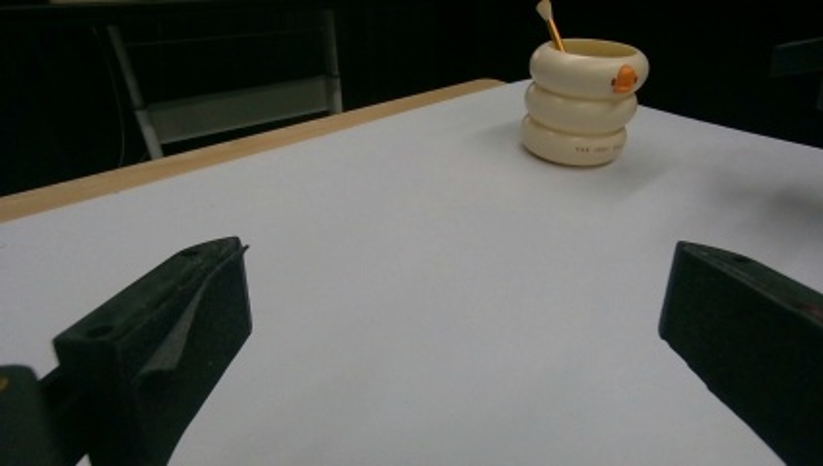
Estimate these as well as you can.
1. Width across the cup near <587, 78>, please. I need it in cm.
9.6 cm or so.
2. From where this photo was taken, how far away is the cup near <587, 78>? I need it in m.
Around 0.352 m.
